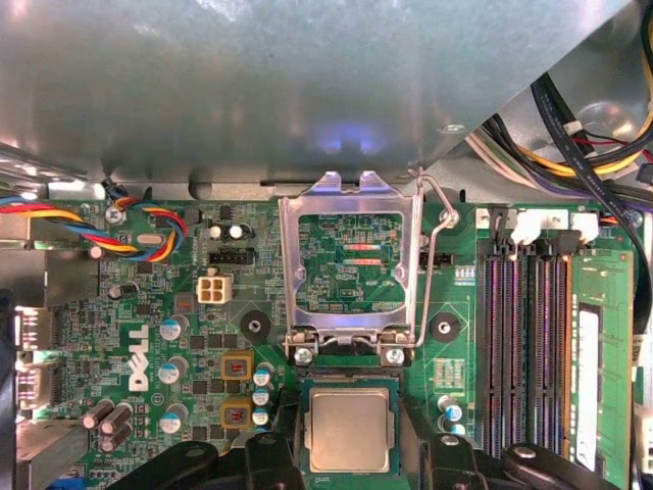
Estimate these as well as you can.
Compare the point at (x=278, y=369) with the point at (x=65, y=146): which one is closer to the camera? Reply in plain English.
The point at (x=65, y=146) is closest.
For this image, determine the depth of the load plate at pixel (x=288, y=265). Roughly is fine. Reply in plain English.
It's roughly 144 millimeters from the lens.
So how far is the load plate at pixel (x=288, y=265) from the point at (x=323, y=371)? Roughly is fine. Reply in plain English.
approx 43 millimeters
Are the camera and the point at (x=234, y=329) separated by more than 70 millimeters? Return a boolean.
true
